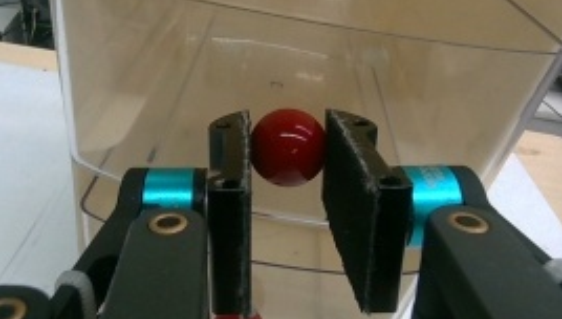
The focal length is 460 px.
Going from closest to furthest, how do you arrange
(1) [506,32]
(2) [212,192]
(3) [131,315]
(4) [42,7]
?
(3) [131,315] < (2) [212,192] < (1) [506,32] < (4) [42,7]

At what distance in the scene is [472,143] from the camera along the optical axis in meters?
0.110

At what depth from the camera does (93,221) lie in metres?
0.144

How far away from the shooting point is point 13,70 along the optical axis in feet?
1.128

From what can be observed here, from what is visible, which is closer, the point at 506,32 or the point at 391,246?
the point at 391,246

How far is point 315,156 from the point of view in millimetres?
103

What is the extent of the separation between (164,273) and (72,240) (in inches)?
7.82

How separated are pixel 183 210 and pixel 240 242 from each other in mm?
13

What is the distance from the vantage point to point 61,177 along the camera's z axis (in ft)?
0.865

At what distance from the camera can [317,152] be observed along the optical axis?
0.104 meters

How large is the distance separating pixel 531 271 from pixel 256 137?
6.1 centimetres

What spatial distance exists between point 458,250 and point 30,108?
12.72 inches

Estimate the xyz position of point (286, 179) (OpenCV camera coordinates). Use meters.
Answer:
(0.001, 0.004, 0.104)

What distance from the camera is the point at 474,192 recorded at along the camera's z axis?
0.270 ft

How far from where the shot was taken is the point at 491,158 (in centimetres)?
11.0

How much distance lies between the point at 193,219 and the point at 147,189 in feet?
0.055

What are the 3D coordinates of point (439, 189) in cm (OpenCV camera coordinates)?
(2.7, 0.5, 8.2)

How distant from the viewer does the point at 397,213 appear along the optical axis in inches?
3.05

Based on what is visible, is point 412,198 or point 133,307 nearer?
point 133,307

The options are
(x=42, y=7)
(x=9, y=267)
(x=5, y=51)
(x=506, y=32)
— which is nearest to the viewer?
(x=506, y=32)

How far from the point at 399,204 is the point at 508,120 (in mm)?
41

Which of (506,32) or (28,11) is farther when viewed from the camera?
(28,11)

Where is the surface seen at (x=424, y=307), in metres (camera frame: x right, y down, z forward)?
(0.023, 0.024, 0.076)
